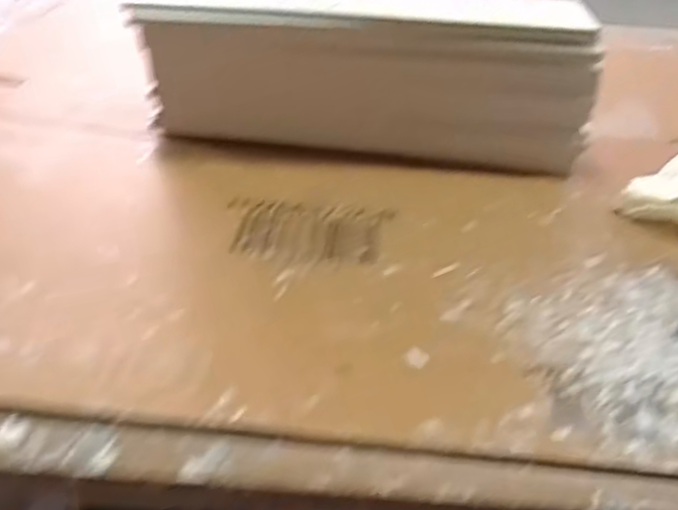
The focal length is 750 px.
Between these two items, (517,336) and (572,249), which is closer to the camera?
(517,336)

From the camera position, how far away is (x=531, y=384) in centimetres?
64.6

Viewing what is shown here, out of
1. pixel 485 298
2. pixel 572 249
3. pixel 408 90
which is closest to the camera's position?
pixel 485 298

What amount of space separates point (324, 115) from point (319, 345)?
16.21 inches

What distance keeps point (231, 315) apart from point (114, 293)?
0.379ft

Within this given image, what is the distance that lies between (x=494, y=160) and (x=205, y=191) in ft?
1.231

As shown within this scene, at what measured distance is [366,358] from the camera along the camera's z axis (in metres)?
0.658

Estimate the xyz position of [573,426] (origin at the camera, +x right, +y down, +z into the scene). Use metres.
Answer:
(0.189, 0.138, 0.604)

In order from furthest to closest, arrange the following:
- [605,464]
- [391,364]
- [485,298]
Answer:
1. [485,298]
2. [391,364]
3. [605,464]

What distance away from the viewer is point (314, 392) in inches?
24.65

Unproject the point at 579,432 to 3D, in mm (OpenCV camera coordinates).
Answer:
(193, 142, 599)

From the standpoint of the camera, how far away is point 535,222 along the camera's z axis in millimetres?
873

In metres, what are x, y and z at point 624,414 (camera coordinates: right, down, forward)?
(0.237, 0.132, 0.620)

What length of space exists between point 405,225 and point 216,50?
34.3 cm

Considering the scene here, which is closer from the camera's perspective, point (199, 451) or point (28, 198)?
point (199, 451)

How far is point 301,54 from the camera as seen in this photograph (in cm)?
95.4

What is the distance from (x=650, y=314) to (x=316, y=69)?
0.503 metres

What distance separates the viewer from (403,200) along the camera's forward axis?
896 mm

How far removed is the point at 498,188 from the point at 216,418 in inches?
20.32

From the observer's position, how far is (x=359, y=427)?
59.7cm

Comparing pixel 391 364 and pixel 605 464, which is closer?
pixel 605 464

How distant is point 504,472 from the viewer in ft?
1.891

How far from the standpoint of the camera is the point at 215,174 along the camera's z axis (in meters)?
0.931
